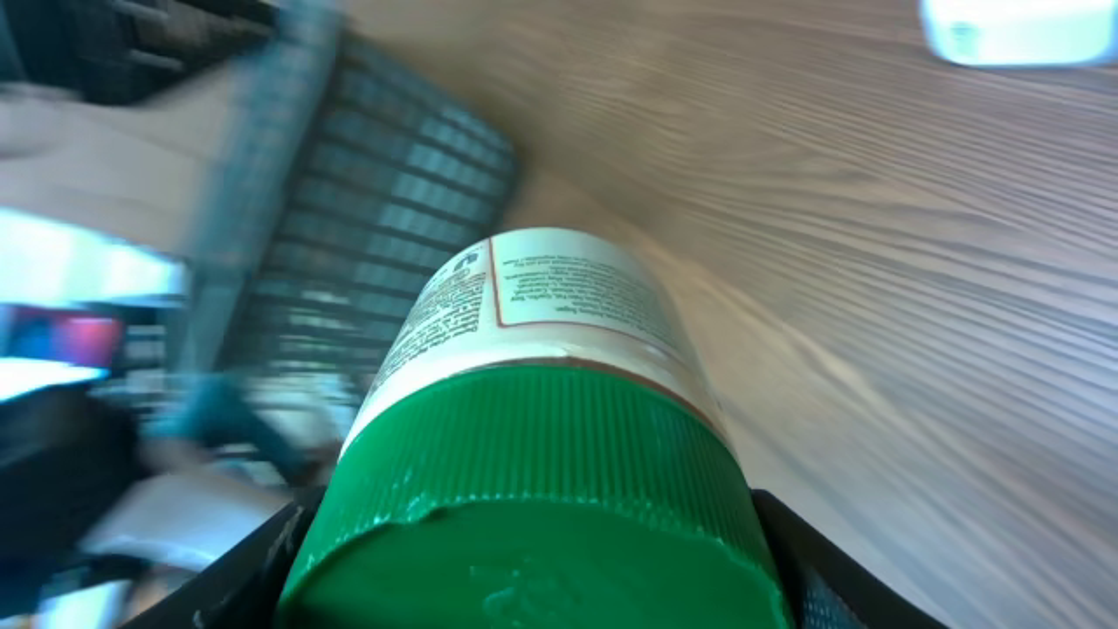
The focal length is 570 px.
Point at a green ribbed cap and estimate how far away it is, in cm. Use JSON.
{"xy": [537, 505], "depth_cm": 6.1}
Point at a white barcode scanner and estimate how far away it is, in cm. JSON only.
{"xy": [996, 34], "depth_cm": 32.8}
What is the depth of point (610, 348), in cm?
8.4
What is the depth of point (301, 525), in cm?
7.8
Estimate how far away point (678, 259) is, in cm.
50.2
